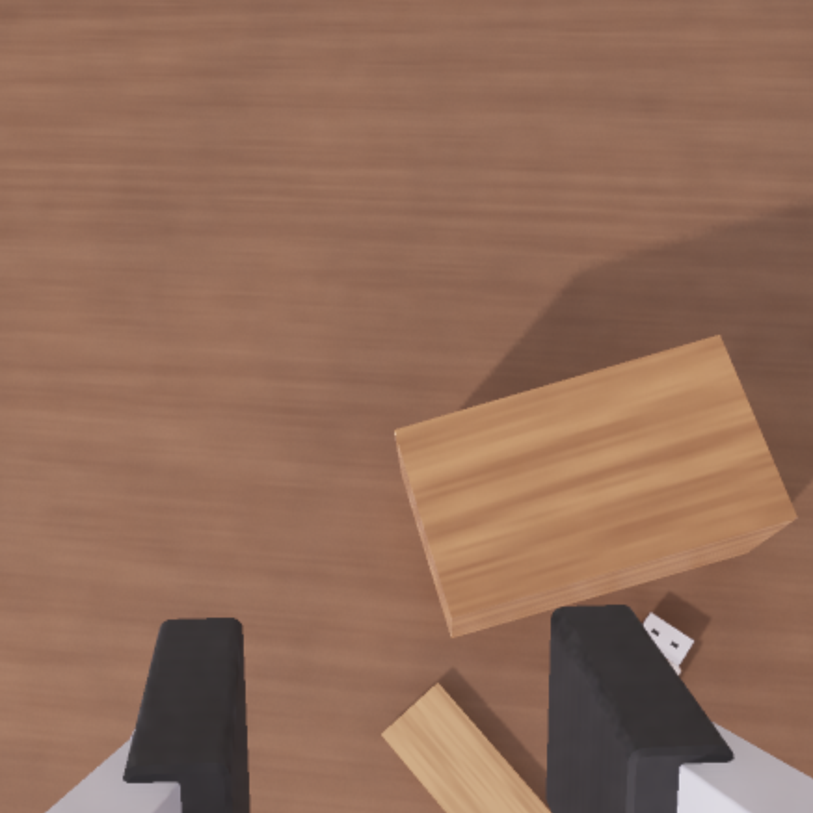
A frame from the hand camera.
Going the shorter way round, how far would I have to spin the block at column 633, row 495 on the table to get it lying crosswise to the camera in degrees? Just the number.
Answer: 17
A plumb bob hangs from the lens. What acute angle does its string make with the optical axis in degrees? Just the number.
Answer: 17
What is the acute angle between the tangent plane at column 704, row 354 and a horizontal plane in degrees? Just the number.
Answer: 0
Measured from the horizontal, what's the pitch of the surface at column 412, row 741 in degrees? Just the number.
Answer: 0
